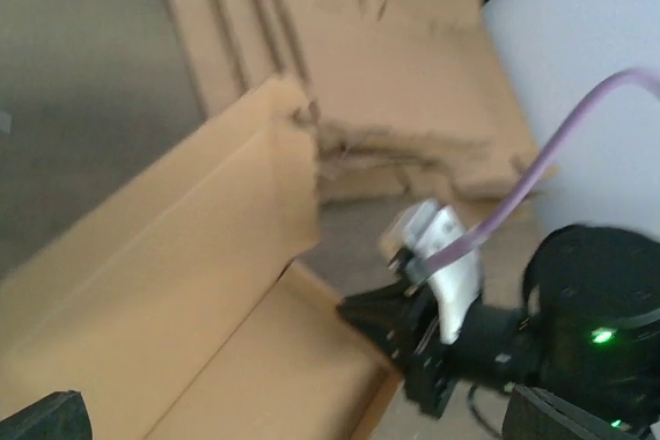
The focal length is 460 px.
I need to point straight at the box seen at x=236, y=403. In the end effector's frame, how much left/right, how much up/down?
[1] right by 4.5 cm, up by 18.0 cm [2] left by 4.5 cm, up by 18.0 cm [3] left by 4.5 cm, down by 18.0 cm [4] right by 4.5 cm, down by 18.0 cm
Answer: [3]
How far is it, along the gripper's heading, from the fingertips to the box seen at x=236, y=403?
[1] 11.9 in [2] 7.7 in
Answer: [2]
